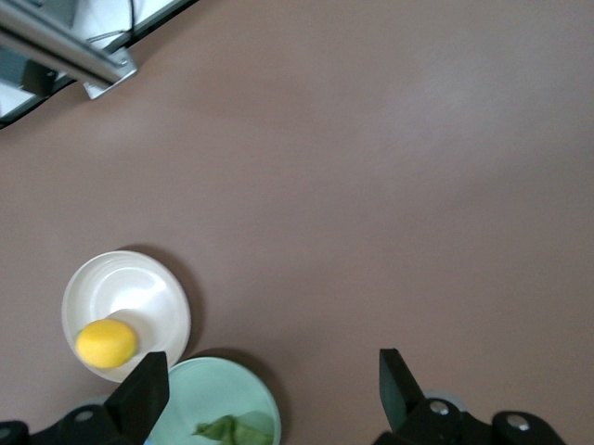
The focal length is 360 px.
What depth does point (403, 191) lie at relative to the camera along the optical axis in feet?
1.60

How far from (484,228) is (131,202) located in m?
0.50

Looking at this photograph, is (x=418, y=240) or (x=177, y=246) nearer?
(x=418, y=240)

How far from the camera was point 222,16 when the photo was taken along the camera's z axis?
49.6cm

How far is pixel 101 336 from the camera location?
478 millimetres

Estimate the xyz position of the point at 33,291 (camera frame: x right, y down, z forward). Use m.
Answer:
(-0.420, 0.107, 0.563)

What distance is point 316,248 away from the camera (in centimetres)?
50.7

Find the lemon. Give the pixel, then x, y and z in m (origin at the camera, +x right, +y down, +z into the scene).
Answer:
[107, 342], at (-0.257, 0.159, 0.477)

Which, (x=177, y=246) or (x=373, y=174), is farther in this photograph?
(x=177, y=246)

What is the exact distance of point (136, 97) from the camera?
0.52 meters

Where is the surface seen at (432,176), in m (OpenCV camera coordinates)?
(0.178, -0.064, 0.481)

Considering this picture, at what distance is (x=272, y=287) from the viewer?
0.52 metres

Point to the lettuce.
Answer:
[232, 432]

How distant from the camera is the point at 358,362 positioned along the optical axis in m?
0.51

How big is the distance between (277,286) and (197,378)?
181mm

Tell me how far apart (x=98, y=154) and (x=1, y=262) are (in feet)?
0.80

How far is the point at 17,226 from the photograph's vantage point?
0.56 m

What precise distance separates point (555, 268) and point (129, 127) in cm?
62.4

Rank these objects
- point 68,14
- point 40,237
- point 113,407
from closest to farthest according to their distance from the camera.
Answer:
point 113,407 → point 68,14 → point 40,237
